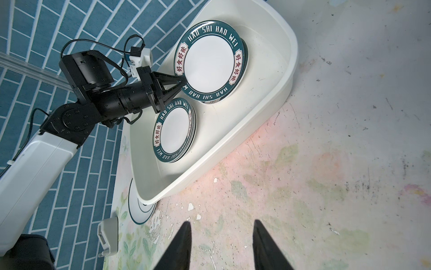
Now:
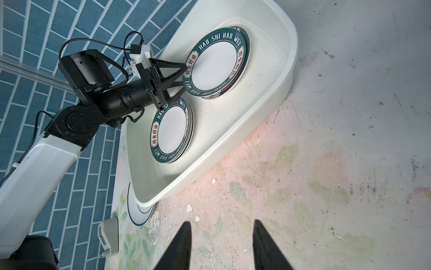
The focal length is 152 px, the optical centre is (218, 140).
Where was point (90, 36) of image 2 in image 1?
[97, 38]
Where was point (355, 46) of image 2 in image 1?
[351, 54]
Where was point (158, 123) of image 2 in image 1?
[161, 123]
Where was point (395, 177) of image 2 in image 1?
[387, 175]
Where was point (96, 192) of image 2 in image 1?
[96, 192]
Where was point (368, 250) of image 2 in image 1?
[363, 244]
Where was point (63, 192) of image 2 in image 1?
[63, 191]
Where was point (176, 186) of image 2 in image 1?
[180, 183]
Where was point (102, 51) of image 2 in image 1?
[107, 53]
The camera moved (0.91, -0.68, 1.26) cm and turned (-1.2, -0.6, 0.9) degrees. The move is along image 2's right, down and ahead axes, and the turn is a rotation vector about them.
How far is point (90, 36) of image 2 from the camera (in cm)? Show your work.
Match in image 1: (97, 38)
Lens distortion: small, but non-square pixels can throw off triangulation
Estimated depth ≈ 46.5 cm
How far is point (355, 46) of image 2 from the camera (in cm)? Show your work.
Match in image 1: (351, 54)
Lens distortion: small, but non-square pixels can throw off triangulation
Estimated depth ≈ 23.4 cm
